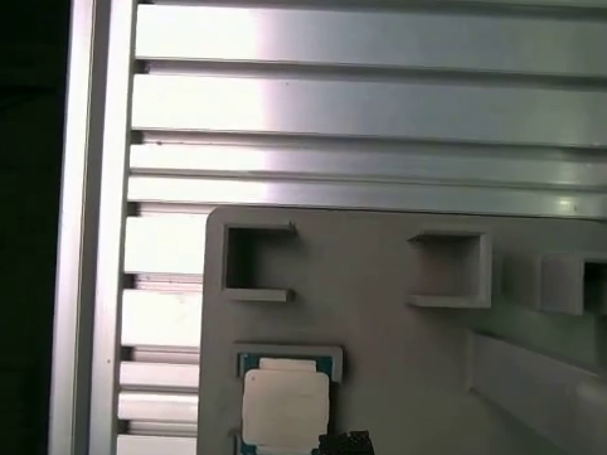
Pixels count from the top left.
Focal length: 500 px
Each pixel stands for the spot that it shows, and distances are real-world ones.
The spot at pixel (197, 68) and the spot at pixel (392, 406) are 214 millimetres apart.
The distance between the lens and the spot at pixel (18, 245) is 1132 millimetres.
The spot at pixel (479, 64) has a depth from the camera of 280 millimetres.
